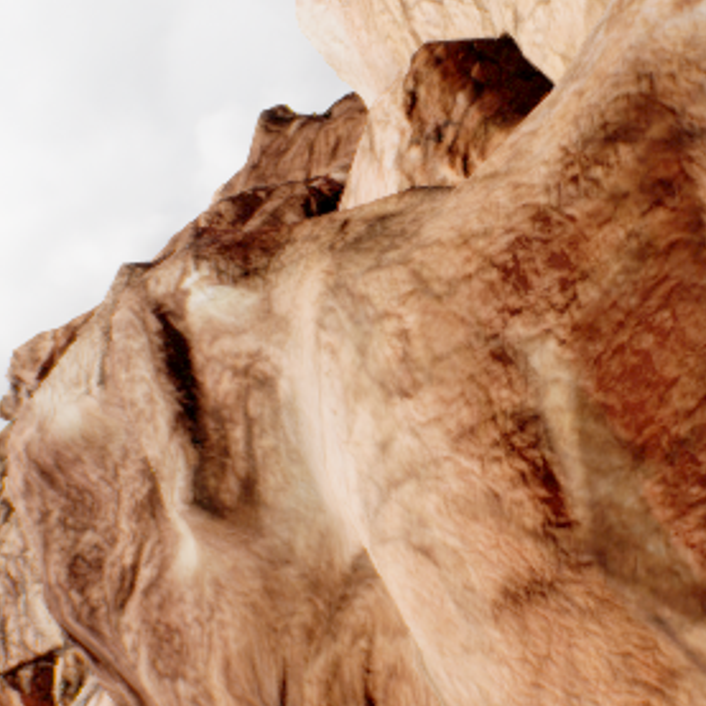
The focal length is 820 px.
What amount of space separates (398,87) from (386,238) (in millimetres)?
4805

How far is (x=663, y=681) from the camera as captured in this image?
5.00m

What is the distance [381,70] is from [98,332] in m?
7.66

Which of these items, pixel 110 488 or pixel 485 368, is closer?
pixel 485 368

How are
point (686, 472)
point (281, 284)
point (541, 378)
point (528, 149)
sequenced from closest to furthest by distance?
point (686, 472) → point (541, 378) → point (528, 149) → point (281, 284)

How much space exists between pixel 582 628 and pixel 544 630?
0.33m

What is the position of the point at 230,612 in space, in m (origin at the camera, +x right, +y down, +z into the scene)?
(-1.31, 2.97, 9.96)

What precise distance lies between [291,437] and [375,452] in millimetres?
2580

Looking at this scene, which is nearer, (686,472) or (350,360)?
(686,472)

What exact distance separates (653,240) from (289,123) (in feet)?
128

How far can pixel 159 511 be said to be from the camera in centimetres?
1161

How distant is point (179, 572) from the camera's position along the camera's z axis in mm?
11049

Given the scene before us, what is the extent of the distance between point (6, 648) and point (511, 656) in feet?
111

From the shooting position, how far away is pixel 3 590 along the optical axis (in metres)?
35.2

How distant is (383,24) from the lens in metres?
14.7

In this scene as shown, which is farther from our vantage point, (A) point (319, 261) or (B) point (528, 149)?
(A) point (319, 261)

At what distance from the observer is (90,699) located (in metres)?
17.9

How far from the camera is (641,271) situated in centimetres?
543

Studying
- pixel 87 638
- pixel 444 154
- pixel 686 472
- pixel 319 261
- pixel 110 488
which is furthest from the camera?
pixel 87 638

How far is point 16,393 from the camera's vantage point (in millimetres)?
42060

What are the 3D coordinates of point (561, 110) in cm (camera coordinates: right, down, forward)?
(162, -187, 602)

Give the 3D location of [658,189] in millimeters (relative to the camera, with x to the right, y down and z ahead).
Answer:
(2189, -1169, 5488)

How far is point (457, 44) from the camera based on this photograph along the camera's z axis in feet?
35.1
